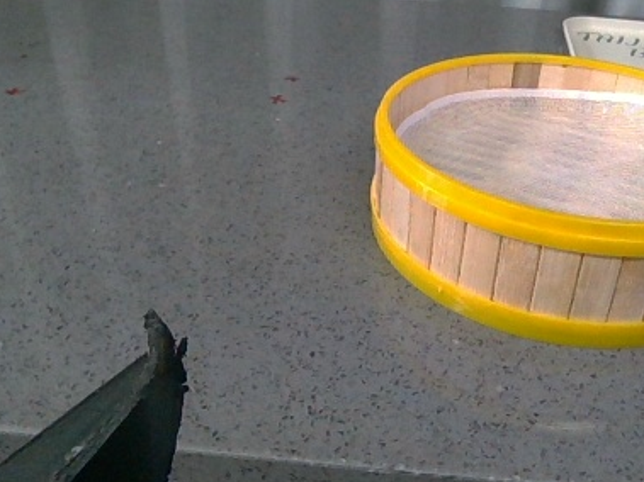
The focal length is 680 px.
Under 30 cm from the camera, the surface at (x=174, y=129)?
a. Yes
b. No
b

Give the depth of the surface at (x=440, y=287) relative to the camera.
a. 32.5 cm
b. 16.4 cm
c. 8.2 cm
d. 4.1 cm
a

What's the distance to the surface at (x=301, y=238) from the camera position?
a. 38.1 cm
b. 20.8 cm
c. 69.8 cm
a

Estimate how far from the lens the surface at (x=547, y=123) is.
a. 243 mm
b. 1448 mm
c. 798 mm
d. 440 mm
d

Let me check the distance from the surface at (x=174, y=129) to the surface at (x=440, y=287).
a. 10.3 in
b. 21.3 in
a

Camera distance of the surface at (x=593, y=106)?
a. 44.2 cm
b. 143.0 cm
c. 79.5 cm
a

